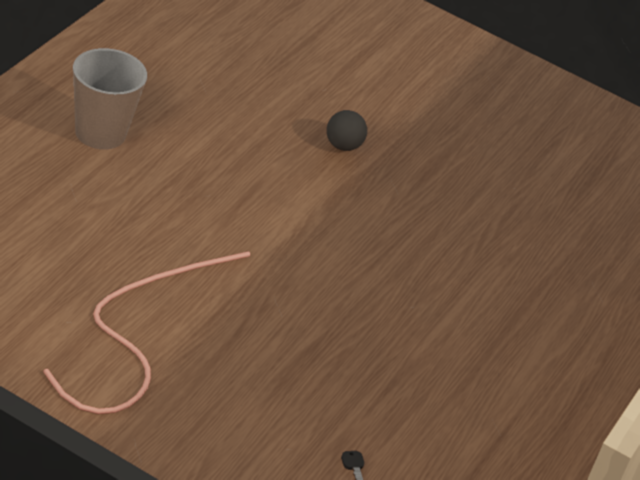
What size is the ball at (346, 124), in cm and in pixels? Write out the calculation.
Real span: about 4.1 cm
Endpoints: (346, 110), (346, 150)
Span in pixels = 150 - 110 = 40 px
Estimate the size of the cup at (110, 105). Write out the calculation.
Real span: about 9.9 cm
Endpoints: (110, 49), (110, 148)
Span in pixels = 148 - 49 = 99 px
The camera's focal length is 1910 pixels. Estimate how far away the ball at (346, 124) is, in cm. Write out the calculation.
Distance = focal length * real span / span in pixels = 1910 * 4.1 / 40 = 195.8 cm
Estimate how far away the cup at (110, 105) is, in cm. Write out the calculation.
Distance = focal length * real span / span in pixels = 1910 * 9.9 / 99 = 191.0 cm
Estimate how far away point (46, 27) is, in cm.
341.9
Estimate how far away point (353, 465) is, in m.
1.669
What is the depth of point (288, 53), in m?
2.109
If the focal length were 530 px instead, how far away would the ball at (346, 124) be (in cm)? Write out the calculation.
Distance = focal length * real span / span in pixels = 530 * 4.1 / 40 = 54.3 cm
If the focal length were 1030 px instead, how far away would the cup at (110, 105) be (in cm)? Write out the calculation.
Distance = focal length * real span / span in pixels = 1030 * 9.9 / 99 = 103.0 cm
